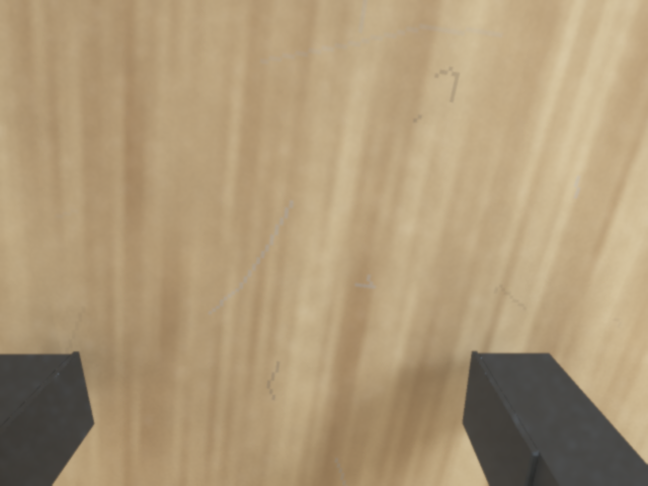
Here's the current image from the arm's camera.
The distance between the lens and pixel <86, 183> is 8.2 centimeters.
The depth at pixel <477, 260> is 9.0 centimeters.
The camera is separated from pixel <339, 32> by 7.6 centimeters.
Pixel <217, 280> sits 9.0 centimeters from the camera.
Looking through the camera, pixel <441, 35> is about 7.6 centimeters away.
The distance between the camera and pixel <159, 180> comes out to 8.3 centimeters.
distance from pixel <441, 35> to pixel <477, 260> is roughly 4.4 centimeters
